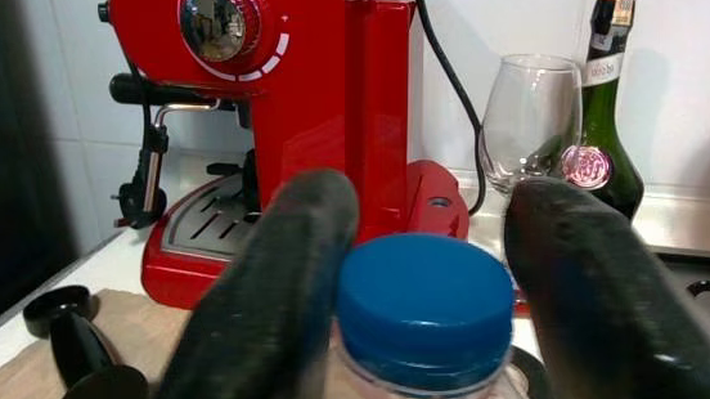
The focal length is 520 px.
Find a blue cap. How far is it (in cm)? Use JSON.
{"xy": [425, 300], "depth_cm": 7.9}
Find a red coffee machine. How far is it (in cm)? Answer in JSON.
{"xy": [296, 34], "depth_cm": 32.3}
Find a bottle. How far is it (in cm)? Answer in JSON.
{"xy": [421, 393], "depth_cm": 7.8}
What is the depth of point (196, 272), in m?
0.410
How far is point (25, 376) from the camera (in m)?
0.339
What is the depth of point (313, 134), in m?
0.341
